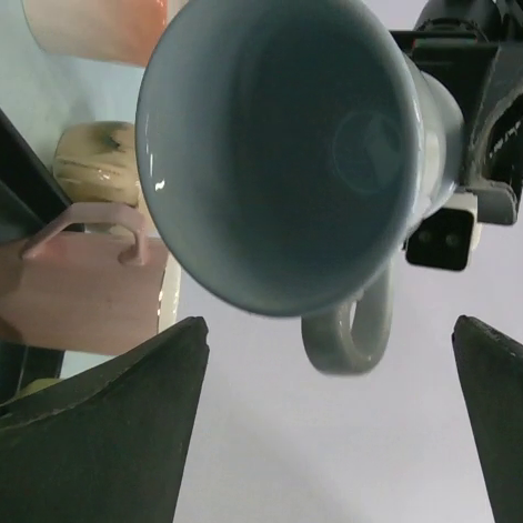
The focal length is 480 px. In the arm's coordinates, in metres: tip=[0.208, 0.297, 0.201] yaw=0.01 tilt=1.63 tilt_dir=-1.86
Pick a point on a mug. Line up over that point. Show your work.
Mug: pixel (282, 160)
Spot straight below the gripper: left of the image
Error right in the image ≈ 0.030 m
Error up in the image ≈ -0.037 m
Image right, in the arm's axes = (cos(yaw), sin(yaw)) = (cos(0.01), sin(0.01)) = (1.000, 0.010)
Image up, in the arm's axes = (-sin(yaw), cos(yaw)) = (-0.010, 1.000)
Move = error right × image right + error up × image up = 0.030 × (1.000, 0.010) + (-0.037) × (-0.010, 1.000) = (0.030, -0.037) m
New position = tip + move = (0.208, 0.297) + (0.030, -0.037) = (0.238, 0.260) m
Length of the move = √(0.030² + (-0.037)²) = 0.048 m
Lined up before the move (within 0.02 m)? 0.048 ≥ 0.02, so no
